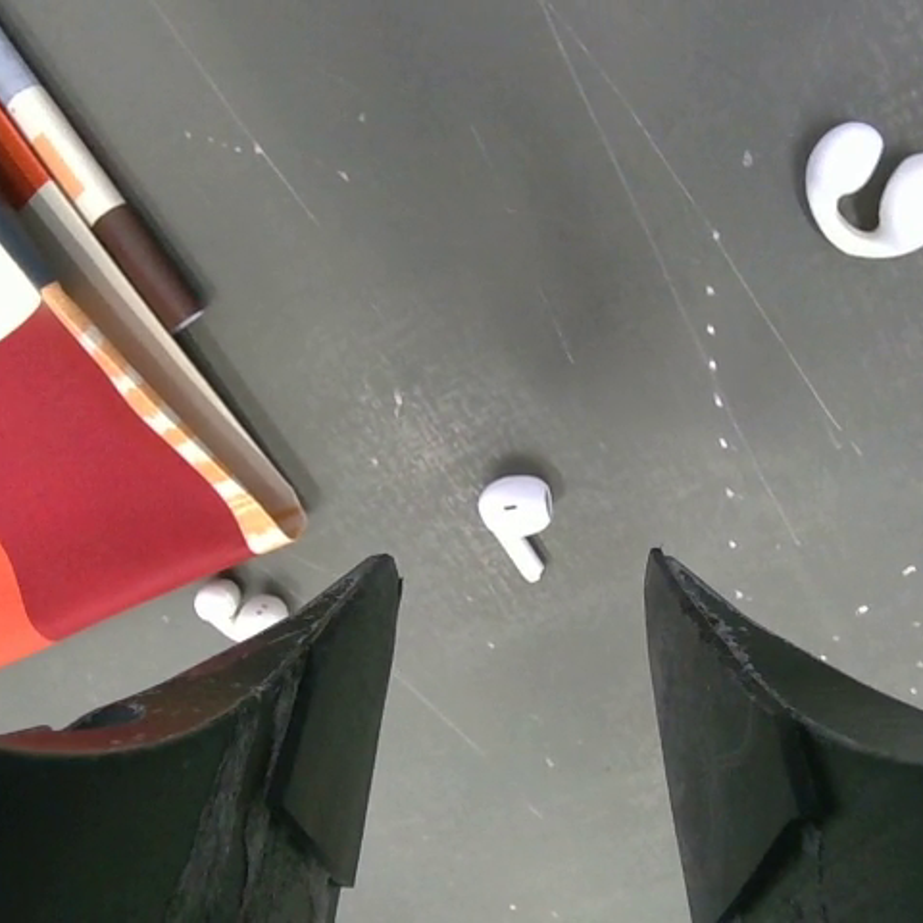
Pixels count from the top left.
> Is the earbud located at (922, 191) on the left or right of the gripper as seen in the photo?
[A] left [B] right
B
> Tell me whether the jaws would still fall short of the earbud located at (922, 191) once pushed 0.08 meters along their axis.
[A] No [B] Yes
A
